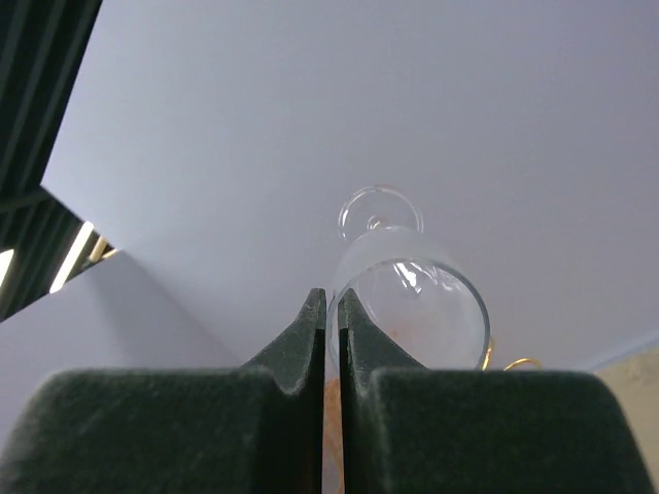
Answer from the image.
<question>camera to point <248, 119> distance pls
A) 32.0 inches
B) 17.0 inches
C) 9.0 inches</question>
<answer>A</answer>
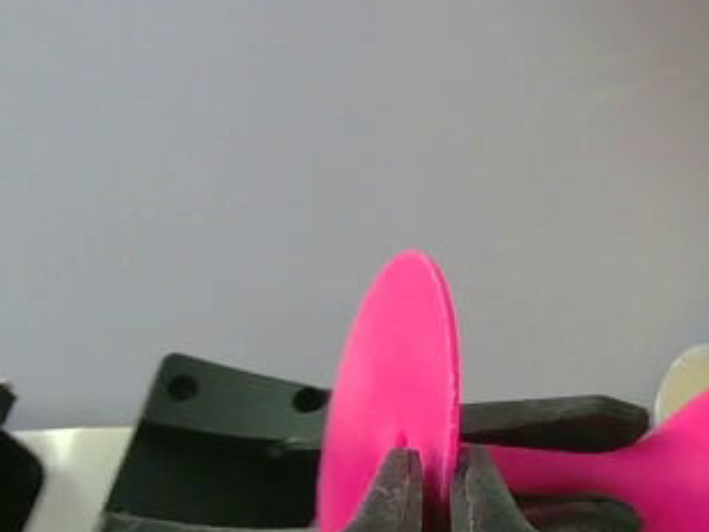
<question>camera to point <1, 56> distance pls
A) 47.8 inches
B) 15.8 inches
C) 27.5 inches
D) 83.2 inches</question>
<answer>C</answer>
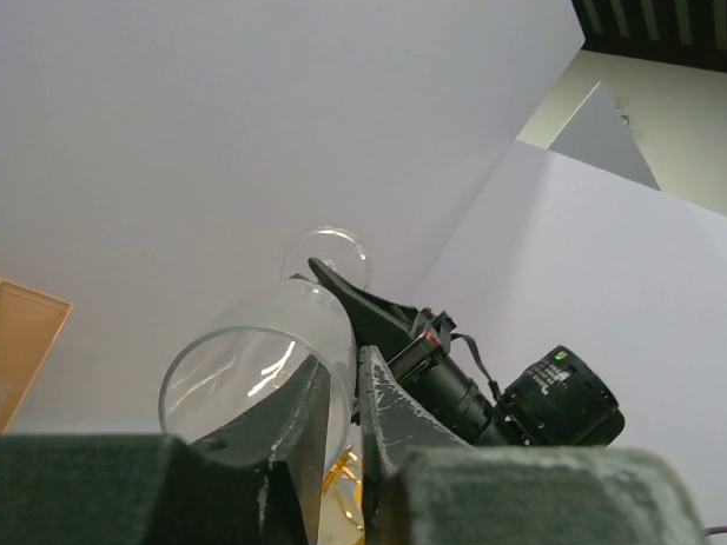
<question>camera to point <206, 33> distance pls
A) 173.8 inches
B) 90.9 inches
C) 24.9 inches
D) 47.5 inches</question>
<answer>C</answer>
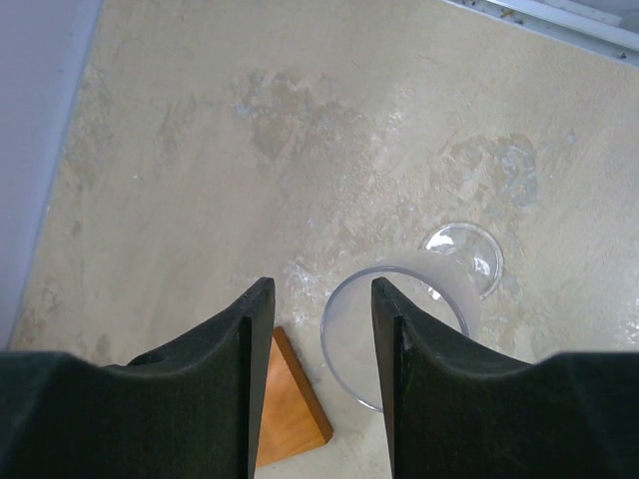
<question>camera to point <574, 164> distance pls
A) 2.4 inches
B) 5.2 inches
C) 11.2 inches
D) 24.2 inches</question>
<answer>C</answer>
